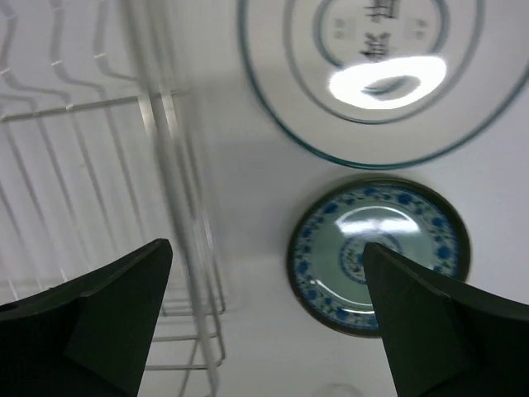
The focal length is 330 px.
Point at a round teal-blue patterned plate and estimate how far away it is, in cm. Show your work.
Position in the image: (399, 214)
Endpoints: (299, 299), (448, 202)
Apparent size = sqrt((448 - 299)**2 + (299 - 202)**2) = 178 px
True size ~ 15.2 cm
Depth = focal length * true size / apparent size = 330 * 15.2 / 178 = 28.2 cm
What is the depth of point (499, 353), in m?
0.06
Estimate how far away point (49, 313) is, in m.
0.07
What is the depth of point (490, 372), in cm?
6.5
